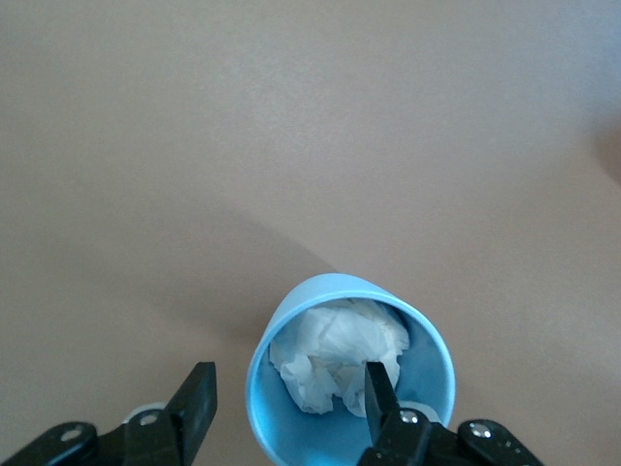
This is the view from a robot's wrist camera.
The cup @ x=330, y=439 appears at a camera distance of 17.3 cm.
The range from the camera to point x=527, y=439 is 25.4 cm.
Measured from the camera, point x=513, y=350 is 24.9 cm away.
